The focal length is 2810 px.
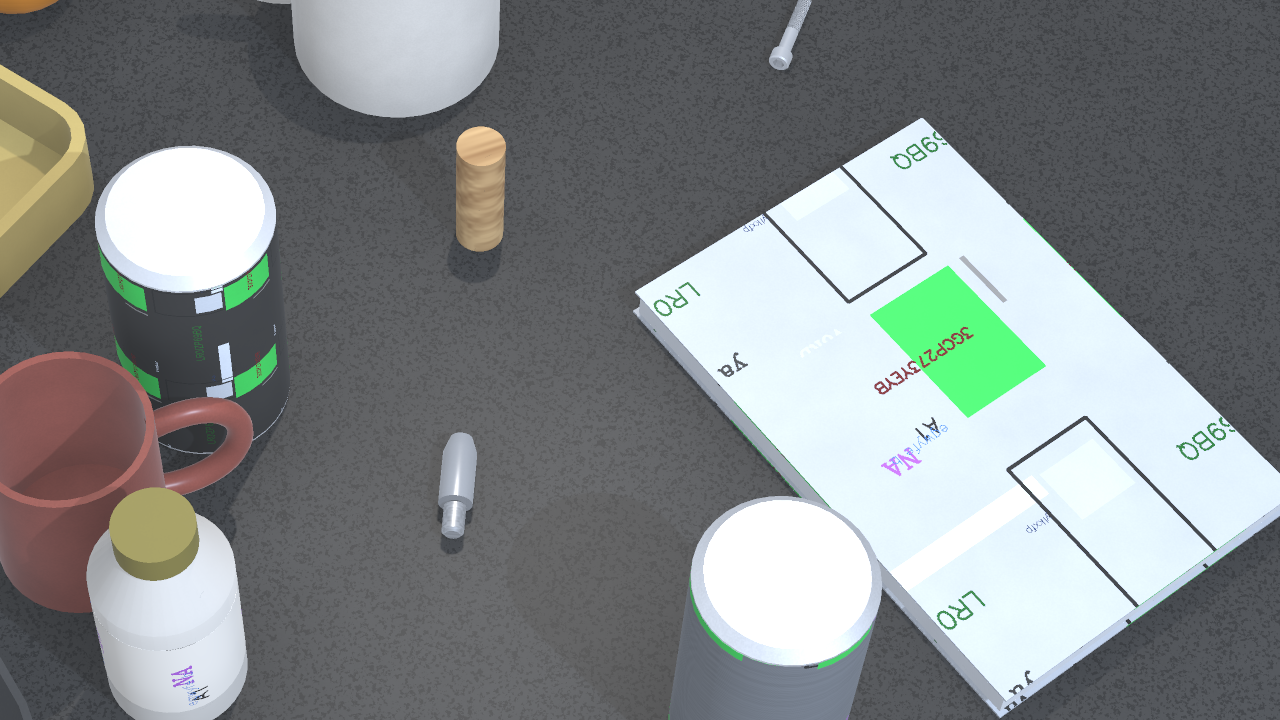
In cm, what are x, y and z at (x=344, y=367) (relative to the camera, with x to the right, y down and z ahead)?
(-12.0, 0.3, 114.1)

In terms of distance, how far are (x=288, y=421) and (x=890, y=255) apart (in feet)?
0.85

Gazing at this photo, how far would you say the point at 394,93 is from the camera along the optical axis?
47.18 inches

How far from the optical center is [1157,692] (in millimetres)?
1083

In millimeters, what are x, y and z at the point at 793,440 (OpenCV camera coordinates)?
(61, 32, 1117)

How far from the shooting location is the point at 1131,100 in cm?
124.1

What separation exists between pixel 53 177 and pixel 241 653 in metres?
0.23

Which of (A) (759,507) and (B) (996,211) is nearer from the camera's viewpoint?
(A) (759,507)

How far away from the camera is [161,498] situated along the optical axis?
97.9 cm

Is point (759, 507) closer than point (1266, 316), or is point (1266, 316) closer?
point (759, 507)

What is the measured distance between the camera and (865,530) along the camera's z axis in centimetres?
109.7

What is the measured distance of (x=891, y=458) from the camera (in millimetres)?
1115

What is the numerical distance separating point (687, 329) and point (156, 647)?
10.53 inches

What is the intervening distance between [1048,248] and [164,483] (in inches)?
14.94

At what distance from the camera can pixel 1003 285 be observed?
1.16 metres

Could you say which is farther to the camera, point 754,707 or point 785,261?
point 785,261

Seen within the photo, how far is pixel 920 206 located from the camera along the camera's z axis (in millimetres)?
1184
